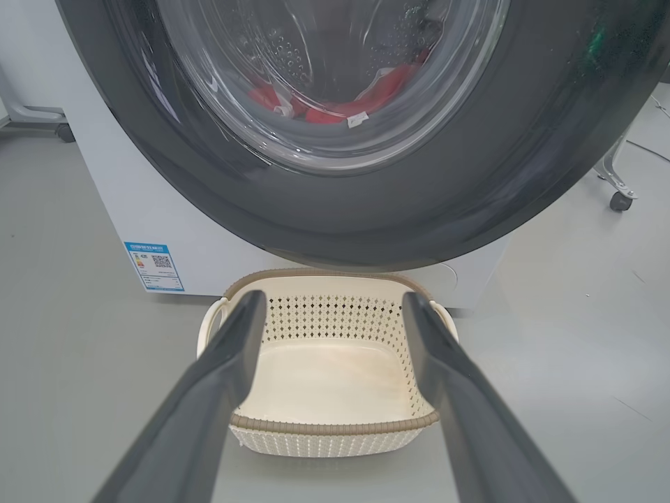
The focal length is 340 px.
**Question:** Estimate the distance between the camera and the washer @ (124,210).
**Answer:** I'd estimate 48 centimeters.

**Question:** Depth estimate for the spot at pixel (132,292), please.
**Answer:** Looks like 63 centimeters.

**Question:** How much distance separates the camera from the spot at pixel (172,375)?
**Answer:** 51 centimeters.

**Question:** how far away is the spot at pixel (636,237) from the camera in this shot
**Answer:** The spot at pixel (636,237) sits about 89 centimeters away.

